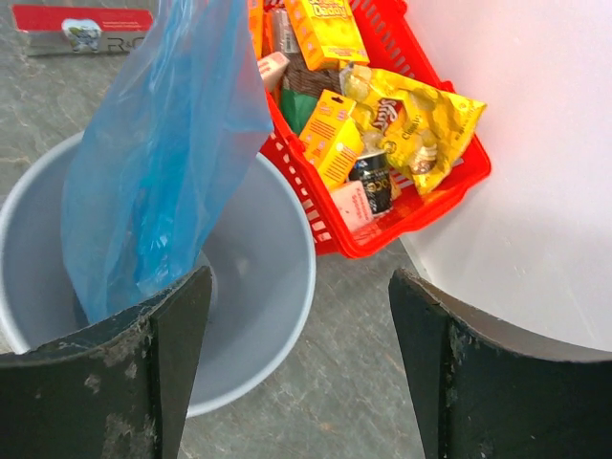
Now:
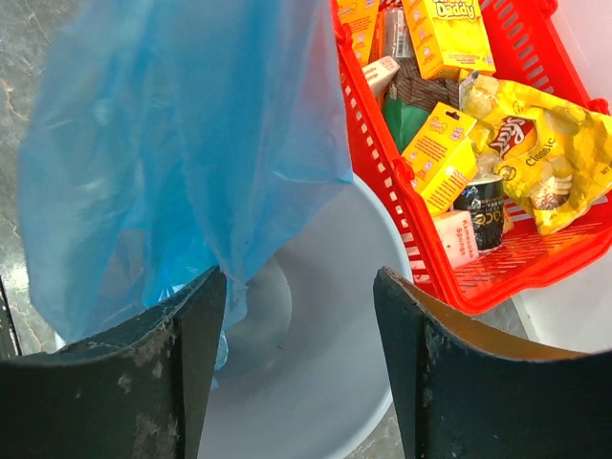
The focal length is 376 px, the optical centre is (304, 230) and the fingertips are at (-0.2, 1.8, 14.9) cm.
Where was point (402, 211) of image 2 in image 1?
[300, 181]
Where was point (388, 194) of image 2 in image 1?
[287, 168]
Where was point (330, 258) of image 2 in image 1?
[246, 230]
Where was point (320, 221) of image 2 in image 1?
[239, 198]
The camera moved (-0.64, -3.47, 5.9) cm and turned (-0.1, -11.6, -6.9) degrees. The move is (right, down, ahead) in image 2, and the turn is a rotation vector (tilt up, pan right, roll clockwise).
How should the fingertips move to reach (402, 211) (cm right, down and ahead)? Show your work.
In image 1: (300, 181)
Lens distortion: small
Without the rotation = (300, 181) rotated by (0.1, 11.6, 6.9) degrees = (383, 184)
Parallax in y = 184 - 211 = -27 px
Pixels from centre = 184 - 230 = -46 px
Depth = (focal length * move down - pixels from centre * move ahead) / parallax = (376 * (-3.47) - (-46) * 5.9) / (-27) = (-1304.72 - (-271.4)) / (-27) = -1033.32 / (-27) = 38.3 cm
Right of the camera = (x - centre x) * depth / focal length = (402 - 304) * 38.3 / 376 = 10.0 cm
Down from the camera = (y - centre y) * depth / focal length = (211 - 230) * 38.3 / 376 = -1.9 cm
Offset = (right, down, depth) - fingertips = (10.0, -1.9, 38.3) - (-0.2, 1.8, 14.9) = (10.2, -3.7, 23.4) cm
Between the fingers? no
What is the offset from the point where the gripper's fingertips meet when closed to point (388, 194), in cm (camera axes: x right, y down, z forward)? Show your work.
In image 1: (287, 168)
Lens distortion: small
Without the rotation = (287, 168) rotated by (0.1, 11.6, 6.9) degrees = (371, 170)
Parallax in y = 170 - 194 = -24 px
Pixels from centre = 170 - 230 = -60 px
Depth = (focal length * move down - pixels from centre * move ahead) / parallax = (376 * (-3.47) - (-60) * 5.9) / (-24) = (-1304.72 - (-354)) / (-24) = -950.72 / (-24) = 39.6 cm
Right of the camera = (x - centre x) * depth / focal length = (388 - 304) * 39.6 / 376 = 8.8 cm
Down from the camera = (y - centre y) * depth / focal length = (194 - 230) * 39.6 / 376 = -3.8 cm
Offset = (right, down, depth) - fingertips = (8.8, -3.8, 39.6) - (-0.2, 1.8, 14.9) = (9.0, -5.6, 24.7) cm
Between the fingers? no
